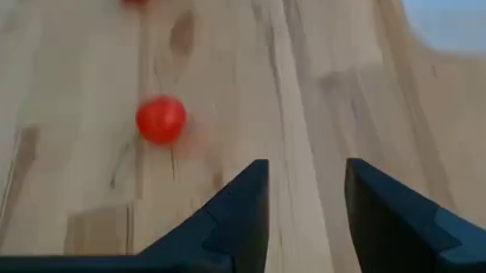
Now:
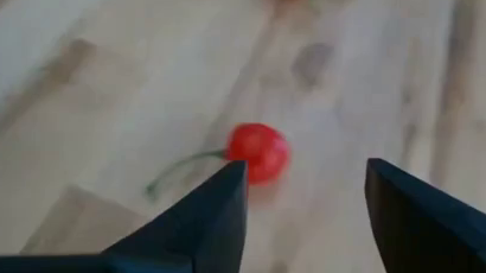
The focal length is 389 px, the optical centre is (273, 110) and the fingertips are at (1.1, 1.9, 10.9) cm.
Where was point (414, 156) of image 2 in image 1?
[278, 52]
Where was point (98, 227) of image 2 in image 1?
[99, 228]
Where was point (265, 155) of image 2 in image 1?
[164, 118]
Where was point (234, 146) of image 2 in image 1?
[143, 124]
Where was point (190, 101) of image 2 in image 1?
[113, 115]
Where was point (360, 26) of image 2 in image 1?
out of view
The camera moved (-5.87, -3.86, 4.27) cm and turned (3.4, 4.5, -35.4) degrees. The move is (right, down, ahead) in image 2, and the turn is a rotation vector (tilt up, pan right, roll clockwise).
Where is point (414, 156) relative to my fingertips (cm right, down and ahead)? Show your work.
Same point in image 1: (278, 52)
Lens distortion: small
Without the rotation = (278, 52) rotated by (-3.4, -4.5, 35.4) degrees = (275, 78)
Parallax in x = 275 - 414 = -139 px
Pixels from centre = 275 - 273 = 2 px
Depth = (focal length * move right - pixels from centre * move ahead) / parallax = (389 * (-5.87) - 2 * 4.27) / (-139) = (-2283.43 - 8.54) / (-139) = -2291.97 / (-139) = 16.5 cm
Right of the camera = (x - centre x) * depth / focal length = (414 - 273) * 16.5 / 389 = 6.0 cm
Down from the camera = (y - centre y) * depth / focal length = (156 - 110) * 16.5 / 389 = 2.0 cm
Offset = (right, down, depth) - fingertips = (6.0, 2.0, 16.5) - (1.1, 1.9, 10.9) = (4.9, 0.1, 5.6) cm
Between the fingers? no
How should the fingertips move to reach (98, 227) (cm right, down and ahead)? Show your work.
Same point in image 1: (99, 228)
Lens distortion: small
Without the rotation = (99, 228) rotated by (-3.4, -4.5, 35.4) degrees = (14, 118)
Parallax in y = 118 - 227 = -109 px
Pixels from centre = 118 - 110 = 8 px
Depth = (focal length * move down - pixels from centre * move ahead) / parallax = (389 * (-3.86) - 8 * 4.27) / (-109) = (-1501.54 - 34.16) / (-109) = -1535.7 / (-109) = 14.1 cm
Right of the camera = (x - centre x) * depth / focal length = (98 - 273) * 14.1 / 389 = -6.3 cm
Down from the camera = (y - centre y) * depth / focal length = (227 - 110) * 14.1 / 389 = 4.2 cm
Offset = (right, down, depth) - fingertips = (-6.3, 4.2, 14.1) - (1.1, 1.9, 10.9) = (-7.4, 2.3, 3.2) cm
Between the fingers? no
